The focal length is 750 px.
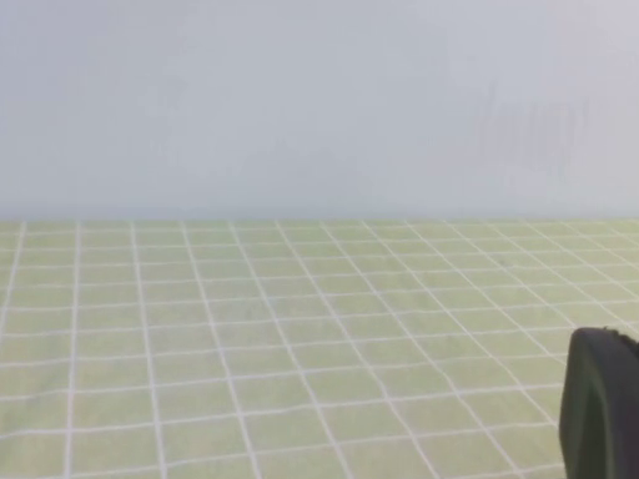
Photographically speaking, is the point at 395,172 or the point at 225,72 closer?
the point at 225,72

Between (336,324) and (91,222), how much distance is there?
300mm

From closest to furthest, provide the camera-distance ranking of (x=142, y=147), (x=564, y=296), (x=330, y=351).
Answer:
(x=330, y=351) < (x=564, y=296) < (x=142, y=147)

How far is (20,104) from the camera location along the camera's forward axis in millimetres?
687

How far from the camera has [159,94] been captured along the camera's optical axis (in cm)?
71.3

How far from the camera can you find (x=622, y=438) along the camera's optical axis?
71 mm

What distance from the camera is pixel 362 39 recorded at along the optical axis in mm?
736

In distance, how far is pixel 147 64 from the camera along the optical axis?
2.290 feet

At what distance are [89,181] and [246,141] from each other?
0.509ft

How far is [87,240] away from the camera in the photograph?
2.323ft

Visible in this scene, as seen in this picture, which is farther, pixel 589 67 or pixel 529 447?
pixel 589 67

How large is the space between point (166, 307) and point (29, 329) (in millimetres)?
98

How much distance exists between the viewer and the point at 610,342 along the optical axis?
102 millimetres

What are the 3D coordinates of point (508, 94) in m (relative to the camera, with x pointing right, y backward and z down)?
(0.203, -0.801, -0.156)

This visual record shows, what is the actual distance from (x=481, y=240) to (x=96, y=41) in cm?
43.1

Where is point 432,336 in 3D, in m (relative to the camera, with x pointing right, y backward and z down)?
(0.087, -0.579, 0.075)

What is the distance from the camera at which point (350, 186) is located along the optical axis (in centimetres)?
80.5

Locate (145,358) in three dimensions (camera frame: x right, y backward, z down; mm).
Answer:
(-117, -516, 81)

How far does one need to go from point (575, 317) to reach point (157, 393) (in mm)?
355

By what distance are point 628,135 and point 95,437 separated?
0.685 m

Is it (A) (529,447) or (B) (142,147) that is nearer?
(A) (529,447)

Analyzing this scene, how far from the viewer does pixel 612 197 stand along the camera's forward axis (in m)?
0.896

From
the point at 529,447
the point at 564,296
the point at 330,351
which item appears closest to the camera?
the point at 529,447
